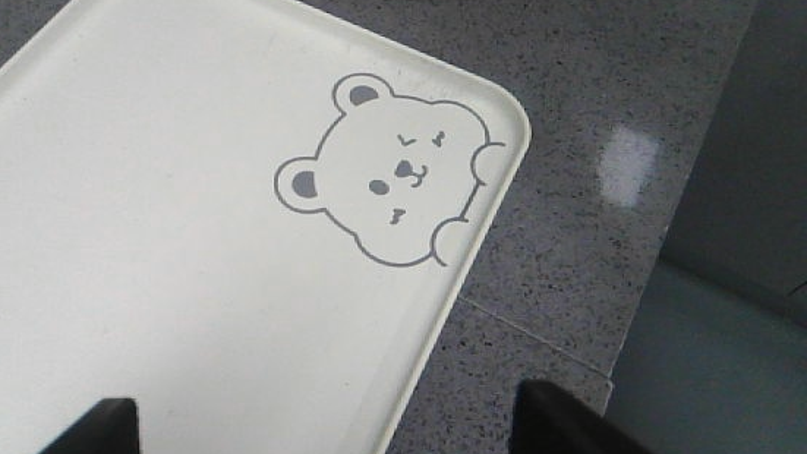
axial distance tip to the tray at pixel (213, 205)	0.249 m.
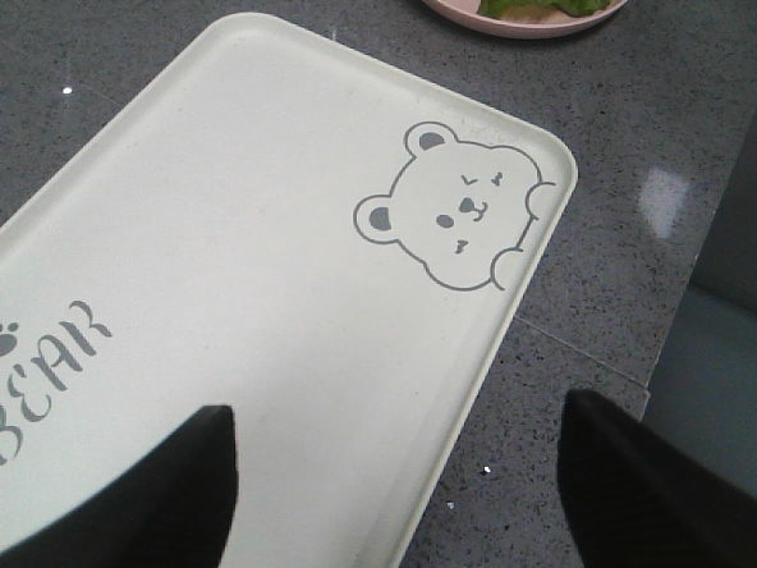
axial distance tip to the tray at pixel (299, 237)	0.249 m.
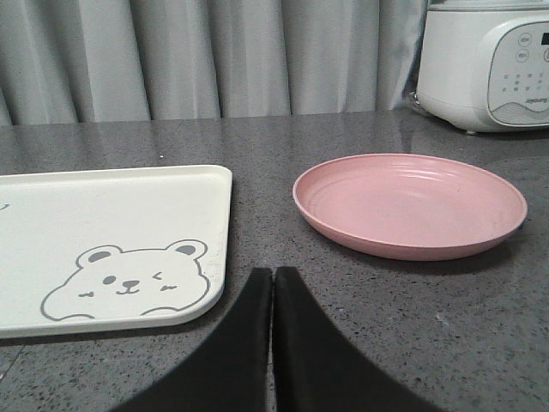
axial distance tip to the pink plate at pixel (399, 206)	0.273 m.
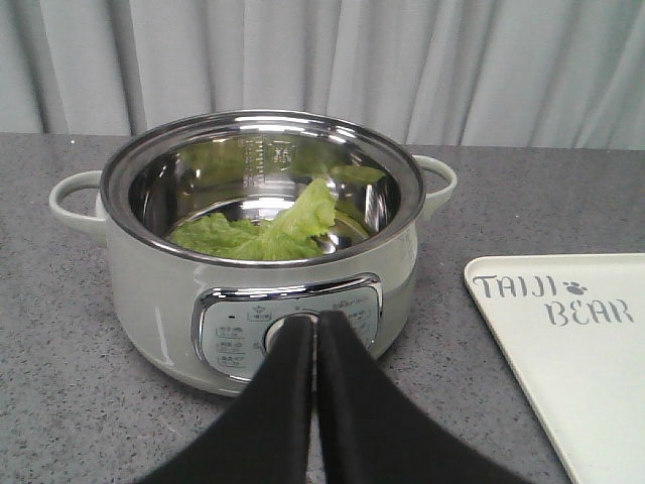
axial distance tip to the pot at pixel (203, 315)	0.153 m.
